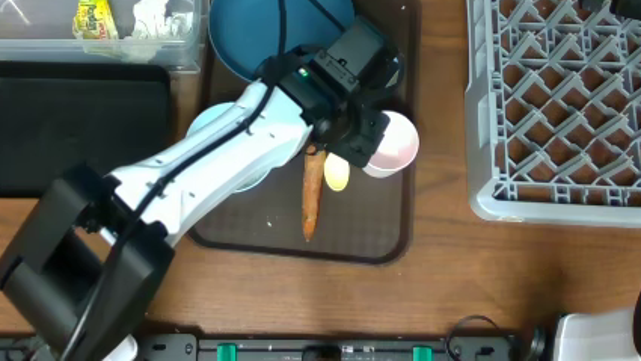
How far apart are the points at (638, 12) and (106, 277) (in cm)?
54.7
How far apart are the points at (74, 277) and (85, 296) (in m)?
0.03
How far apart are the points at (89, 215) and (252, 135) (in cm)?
13.3
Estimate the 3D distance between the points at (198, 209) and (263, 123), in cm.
9.4
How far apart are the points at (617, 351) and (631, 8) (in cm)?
31.6
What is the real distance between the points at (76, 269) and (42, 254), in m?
0.03
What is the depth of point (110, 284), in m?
0.43
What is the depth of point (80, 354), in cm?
44.6
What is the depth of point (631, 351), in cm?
53.0
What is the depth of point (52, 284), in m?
0.46
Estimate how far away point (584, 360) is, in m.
0.62
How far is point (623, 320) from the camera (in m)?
0.56
